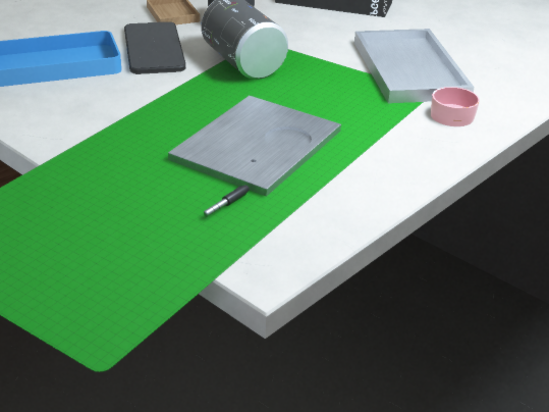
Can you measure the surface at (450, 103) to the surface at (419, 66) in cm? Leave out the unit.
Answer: 9.9
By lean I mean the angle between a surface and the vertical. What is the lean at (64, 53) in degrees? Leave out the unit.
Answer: 88
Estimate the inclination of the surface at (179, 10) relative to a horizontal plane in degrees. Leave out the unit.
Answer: 6
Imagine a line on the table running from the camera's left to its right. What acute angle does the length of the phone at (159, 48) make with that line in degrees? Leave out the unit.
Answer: 79
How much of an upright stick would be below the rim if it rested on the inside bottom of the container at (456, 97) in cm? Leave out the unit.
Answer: 2.1
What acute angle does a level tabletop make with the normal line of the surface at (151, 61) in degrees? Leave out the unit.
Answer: 90
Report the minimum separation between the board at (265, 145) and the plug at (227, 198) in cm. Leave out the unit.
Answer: 0.5
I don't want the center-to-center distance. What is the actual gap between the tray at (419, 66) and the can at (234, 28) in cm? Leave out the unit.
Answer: 11.0
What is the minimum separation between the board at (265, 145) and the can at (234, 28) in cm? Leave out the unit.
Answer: 4.9
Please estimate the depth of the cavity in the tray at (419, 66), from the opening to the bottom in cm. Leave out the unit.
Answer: 1.1
